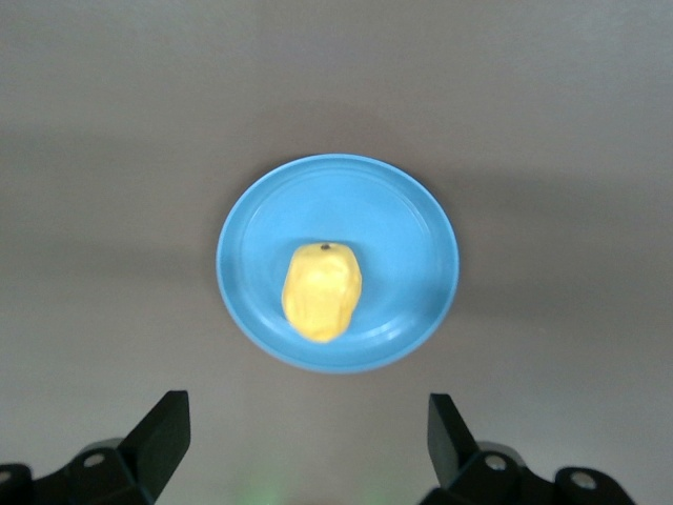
[request] Roughly where is the lumpy yellow potato relative to the camera, in m? Use x right, y forward, z up for the axes and give x, y, z.
[reply] (-0.013, 0.306, -0.028)
